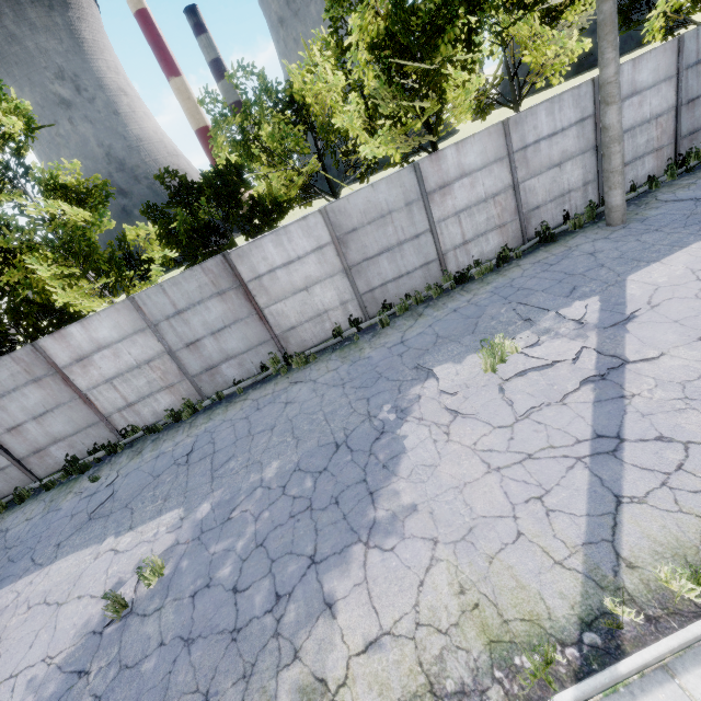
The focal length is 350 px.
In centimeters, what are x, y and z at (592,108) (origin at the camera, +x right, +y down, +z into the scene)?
(714, -714, 1036)

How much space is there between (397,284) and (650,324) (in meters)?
6.40

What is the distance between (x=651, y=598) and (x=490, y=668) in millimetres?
1697

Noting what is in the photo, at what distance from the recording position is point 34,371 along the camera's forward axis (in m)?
9.93

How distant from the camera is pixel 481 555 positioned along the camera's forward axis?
4.29 meters

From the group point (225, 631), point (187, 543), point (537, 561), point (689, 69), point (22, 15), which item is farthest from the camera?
point (22, 15)

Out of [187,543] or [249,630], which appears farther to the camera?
[187,543]

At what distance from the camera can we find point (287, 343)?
36.4 ft

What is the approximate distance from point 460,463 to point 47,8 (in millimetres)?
87398

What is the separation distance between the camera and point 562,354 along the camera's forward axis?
21.4ft

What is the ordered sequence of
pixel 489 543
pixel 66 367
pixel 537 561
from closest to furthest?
pixel 537 561
pixel 489 543
pixel 66 367

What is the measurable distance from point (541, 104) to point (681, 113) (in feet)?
17.5

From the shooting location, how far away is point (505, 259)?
1091 centimetres

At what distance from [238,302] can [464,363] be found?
660cm

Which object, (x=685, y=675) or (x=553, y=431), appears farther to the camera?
(x=553, y=431)

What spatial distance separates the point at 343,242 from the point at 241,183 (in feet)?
18.8

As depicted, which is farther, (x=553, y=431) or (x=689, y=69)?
(x=689, y=69)

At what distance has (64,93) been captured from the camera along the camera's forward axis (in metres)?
56.9

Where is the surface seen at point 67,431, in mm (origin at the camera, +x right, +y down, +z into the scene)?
(-8646, 2458, 10703)

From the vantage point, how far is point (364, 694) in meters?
3.63

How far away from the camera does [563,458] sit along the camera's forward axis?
4914 mm

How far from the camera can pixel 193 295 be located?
32.6 feet

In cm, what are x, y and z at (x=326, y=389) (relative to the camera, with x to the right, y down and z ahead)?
(-60, 99, 891)
